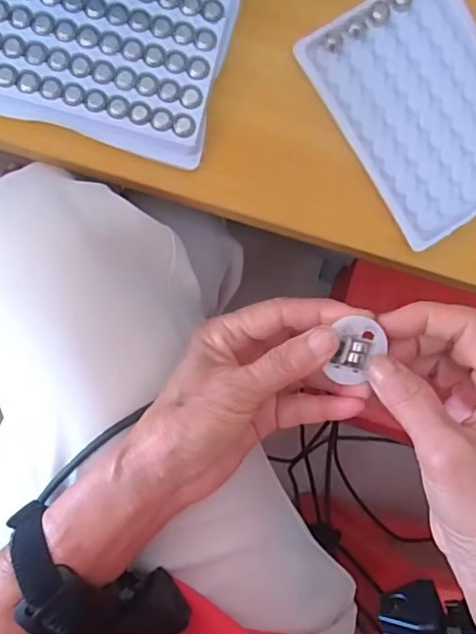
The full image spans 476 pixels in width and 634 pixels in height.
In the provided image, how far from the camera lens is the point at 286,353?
265 mm

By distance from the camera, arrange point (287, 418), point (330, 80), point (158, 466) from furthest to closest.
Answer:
1. point (330, 80)
2. point (287, 418)
3. point (158, 466)

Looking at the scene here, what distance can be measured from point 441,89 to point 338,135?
66 millimetres

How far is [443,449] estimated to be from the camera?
0.233 meters

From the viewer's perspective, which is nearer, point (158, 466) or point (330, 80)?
point (158, 466)

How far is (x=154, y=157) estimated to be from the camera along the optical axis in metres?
0.304

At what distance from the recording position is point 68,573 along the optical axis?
0.823 ft

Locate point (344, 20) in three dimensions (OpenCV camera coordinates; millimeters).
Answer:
(55, -156, 327)

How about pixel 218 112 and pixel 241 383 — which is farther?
pixel 218 112

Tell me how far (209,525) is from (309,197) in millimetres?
195

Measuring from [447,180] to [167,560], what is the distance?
0.866 feet

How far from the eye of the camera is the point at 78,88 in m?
0.297

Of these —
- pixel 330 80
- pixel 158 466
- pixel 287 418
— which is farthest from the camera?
pixel 330 80

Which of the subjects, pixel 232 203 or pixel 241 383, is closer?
pixel 241 383

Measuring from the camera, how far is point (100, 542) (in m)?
0.256

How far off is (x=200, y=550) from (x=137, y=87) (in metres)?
0.255

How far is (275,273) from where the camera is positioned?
0.847 meters

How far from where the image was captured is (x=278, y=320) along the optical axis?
11.13 inches

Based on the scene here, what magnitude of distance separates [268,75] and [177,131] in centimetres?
6.5

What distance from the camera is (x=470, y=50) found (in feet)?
1.124

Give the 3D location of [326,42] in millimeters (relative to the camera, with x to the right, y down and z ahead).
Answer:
(46, -144, 326)

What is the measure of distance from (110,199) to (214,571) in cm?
21.7

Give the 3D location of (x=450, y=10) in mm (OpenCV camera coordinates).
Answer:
(114, -165, 342)
